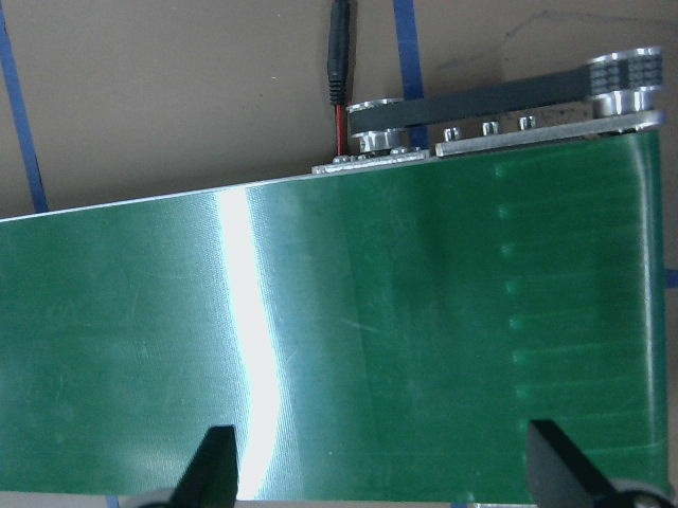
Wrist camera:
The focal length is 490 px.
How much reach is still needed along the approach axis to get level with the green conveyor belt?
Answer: 5 cm
